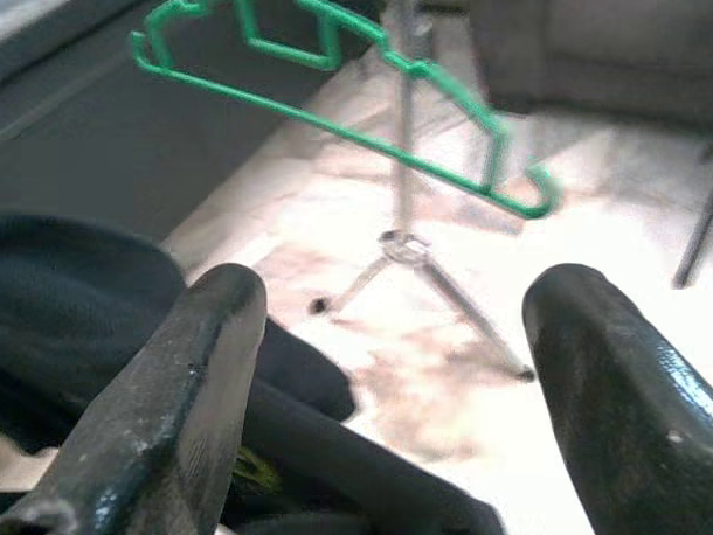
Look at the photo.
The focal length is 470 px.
Q: What distance is pixel x=666, y=230 from the camera at (metres)?
A: About 0.969 m from the camera.
Q: Pixel x=664, y=289 and pixel x=580, y=244: distance (metres)?
A: Somewhere around 0.176 m.
Q: In this picture, how far from the camera is pixel x=562, y=449 (metres)?
A: I'd estimate 0.083 m.
Q: i need the depth for pixel x=664, y=289
I need it in metres.
A: 0.885 m.
